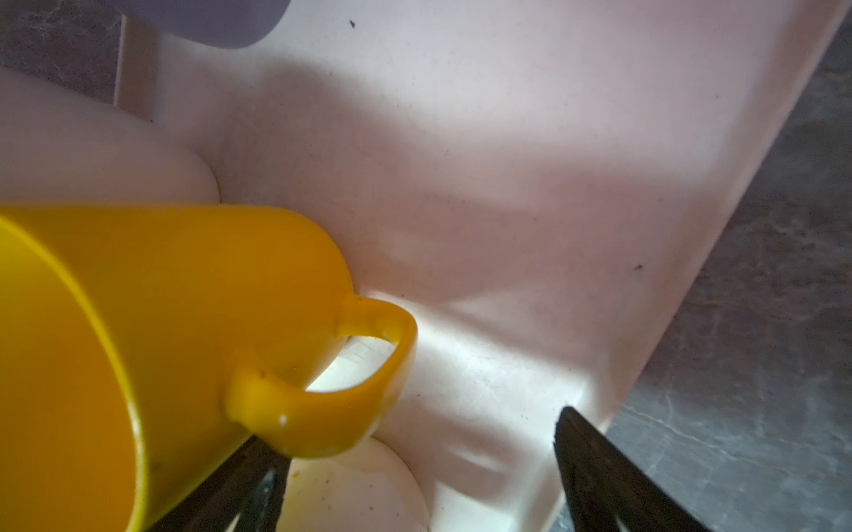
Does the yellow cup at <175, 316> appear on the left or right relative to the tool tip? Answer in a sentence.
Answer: To reach the yellow cup at <175, 316>, the hand has to go left.
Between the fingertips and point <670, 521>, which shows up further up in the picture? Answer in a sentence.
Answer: The fingertips are further up in the picture.
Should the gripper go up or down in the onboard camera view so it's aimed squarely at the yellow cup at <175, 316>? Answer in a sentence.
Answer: Judging by the wrist camera, the tool tip reaches alignment with the yellow cup at <175, 316> by moving up.
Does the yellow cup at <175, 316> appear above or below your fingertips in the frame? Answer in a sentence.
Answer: The yellow cup at <175, 316> appears above the fingertips in the frame.
